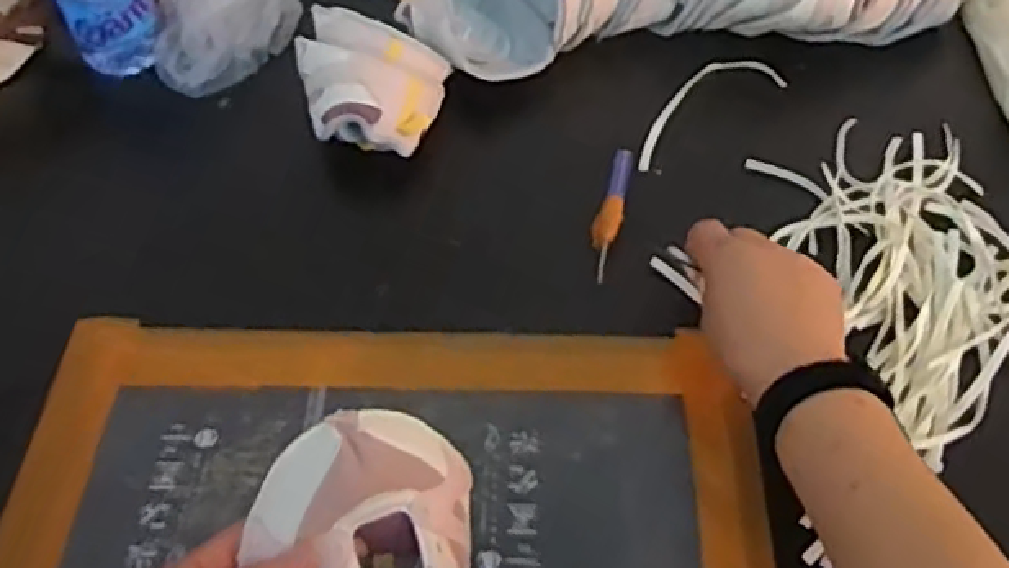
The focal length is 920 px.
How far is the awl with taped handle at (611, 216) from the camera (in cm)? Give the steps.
Opposite edges: (633, 157), (596, 269)
True span ≈ 8.6 cm
Apparent span = sqrt((633 - 596)^2 + (269 - 157)^2) = 118 px
Depth = focal length * true span / apparent span = 920 * 8.6 / 118 = 67.1 cm
